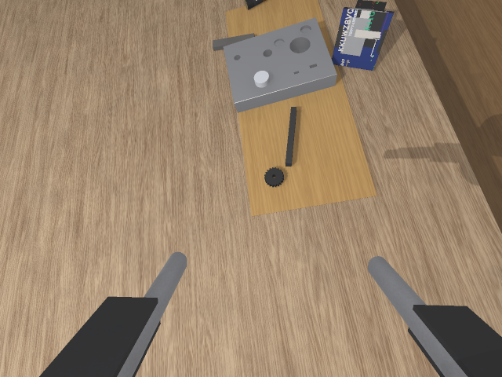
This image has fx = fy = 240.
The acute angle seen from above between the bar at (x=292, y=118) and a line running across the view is 82°.
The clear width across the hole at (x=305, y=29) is 20mm.
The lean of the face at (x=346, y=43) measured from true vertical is 26°.
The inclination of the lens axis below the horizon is 70°.
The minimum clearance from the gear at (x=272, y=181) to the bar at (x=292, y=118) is 12mm.
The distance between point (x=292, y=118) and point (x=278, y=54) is 136mm.
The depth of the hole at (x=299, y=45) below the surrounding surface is 26mm.
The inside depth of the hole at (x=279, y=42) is 4mm.
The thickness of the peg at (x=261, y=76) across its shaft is 28mm.
